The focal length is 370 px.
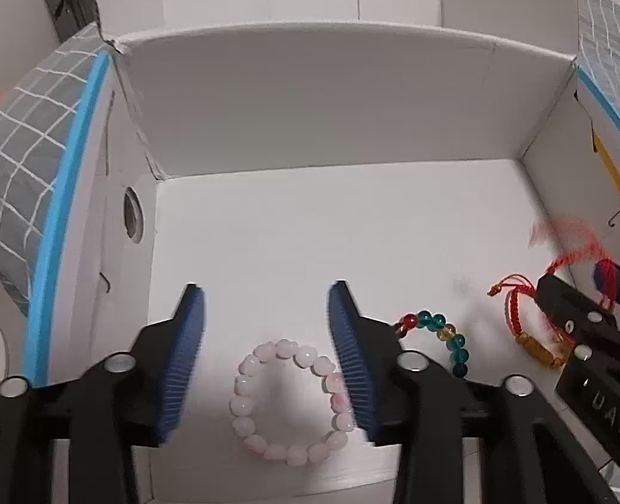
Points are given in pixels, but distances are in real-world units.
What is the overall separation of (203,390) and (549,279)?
7.67 inches

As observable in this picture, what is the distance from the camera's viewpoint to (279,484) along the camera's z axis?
0.179 metres

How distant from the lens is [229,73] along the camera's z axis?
18.9 cm

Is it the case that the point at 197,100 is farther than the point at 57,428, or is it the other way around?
the point at 197,100

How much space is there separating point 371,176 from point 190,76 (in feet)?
0.507

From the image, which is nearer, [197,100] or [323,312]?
[197,100]

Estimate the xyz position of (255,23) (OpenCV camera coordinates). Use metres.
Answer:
(-0.026, -0.120, 0.165)

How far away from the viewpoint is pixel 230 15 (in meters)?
0.339

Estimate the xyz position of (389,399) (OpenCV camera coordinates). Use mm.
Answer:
(18, 33, 76)

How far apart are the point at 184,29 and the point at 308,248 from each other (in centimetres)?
15.6

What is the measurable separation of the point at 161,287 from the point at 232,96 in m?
0.128

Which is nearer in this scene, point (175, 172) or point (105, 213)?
point (105, 213)

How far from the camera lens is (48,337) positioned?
0.093m

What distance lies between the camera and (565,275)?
257mm

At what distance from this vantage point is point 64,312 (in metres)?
0.105

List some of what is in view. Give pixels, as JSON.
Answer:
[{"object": "multicoloured bead bracelet", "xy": [443, 333]}, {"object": "pink bead bracelet", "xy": [292, 404]}]

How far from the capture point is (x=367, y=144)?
0.263m

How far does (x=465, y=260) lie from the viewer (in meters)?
0.254
